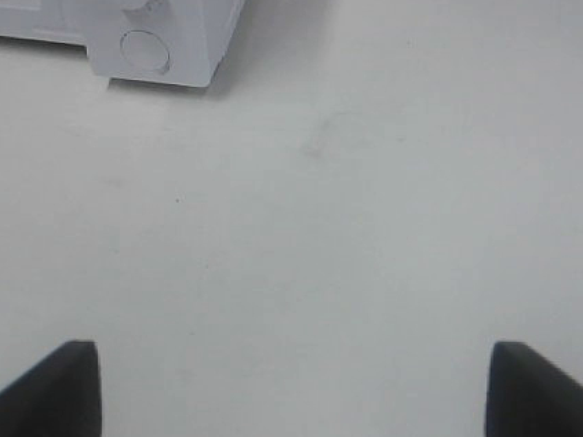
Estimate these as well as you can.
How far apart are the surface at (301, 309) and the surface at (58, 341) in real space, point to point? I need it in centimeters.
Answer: About 14.2 cm
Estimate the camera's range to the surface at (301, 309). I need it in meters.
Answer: About 0.414 m
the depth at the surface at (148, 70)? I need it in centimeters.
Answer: About 52.1 cm
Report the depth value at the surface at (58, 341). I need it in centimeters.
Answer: About 40.1 cm
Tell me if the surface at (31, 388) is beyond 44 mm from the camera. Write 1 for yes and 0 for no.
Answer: 1
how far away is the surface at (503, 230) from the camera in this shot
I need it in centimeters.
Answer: About 45.6 cm
